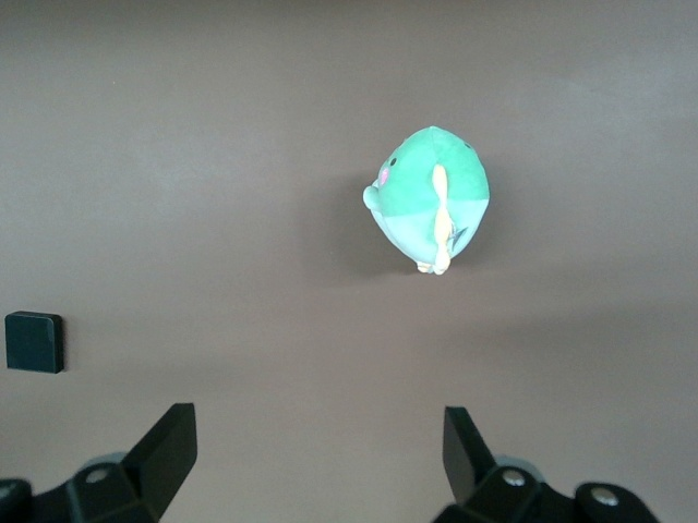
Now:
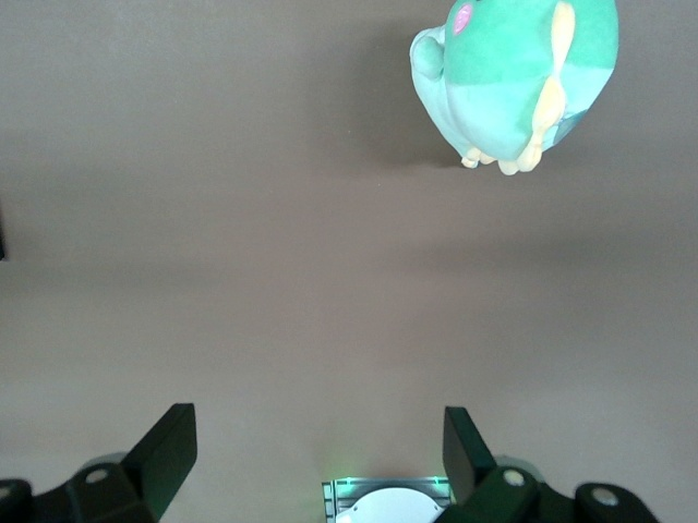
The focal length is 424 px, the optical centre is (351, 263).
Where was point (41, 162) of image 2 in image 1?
[102, 291]
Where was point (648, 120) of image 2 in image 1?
[560, 227]
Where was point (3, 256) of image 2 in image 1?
[63, 367]
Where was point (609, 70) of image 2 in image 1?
[483, 200]
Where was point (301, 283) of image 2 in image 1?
[300, 378]
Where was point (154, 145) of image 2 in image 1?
[185, 272]
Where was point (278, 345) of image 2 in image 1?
[283, 437]
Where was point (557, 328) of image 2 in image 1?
[529, 407]
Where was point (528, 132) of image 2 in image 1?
[436, 243]
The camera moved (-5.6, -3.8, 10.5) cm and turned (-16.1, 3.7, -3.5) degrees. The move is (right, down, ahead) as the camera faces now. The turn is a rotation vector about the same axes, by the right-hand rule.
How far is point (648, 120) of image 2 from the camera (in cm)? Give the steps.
Same point in image 1: (560, 227)
Lens distortion: small
Corrected for the turn = (560, 227) rotated by (16.1, -3.7, 3.5) degrees = (544, 117)
Parallax in x = 544 − 648 = -104 px
Pixels from centre = 544 − 351 = 193 px
Depth = (focal length × move right − pixels from centre × move ahead) ÷ parallax = (424 × (-5.6) − 193 × 10.5) ÷ (-104) = (-2374.4 − 2026.5) ÷ (-104) = -4400.9 ÷ (-104) = 42.3 cm
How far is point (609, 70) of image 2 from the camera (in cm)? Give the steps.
Same point in image 1: (483, 200)
Lens distortion: small
Corrected for the turn = (483, 200) rotated by (16.1, -3.7, 3.5) degrees = (471, 80)
Parallax in x = 471 − 609 = -138 px
Pixels from centre = 471 − 351 = 120 px
Depth = (focal length × move right − pixels from centre × move ahead) ÷ parallax = (424 × (-5.6) − 120 × 10.5) ÷ (-138) = (-2374.4 − 1260) ÷ (-138) = -3634.4 ÷ (-138) = 26.3 cm
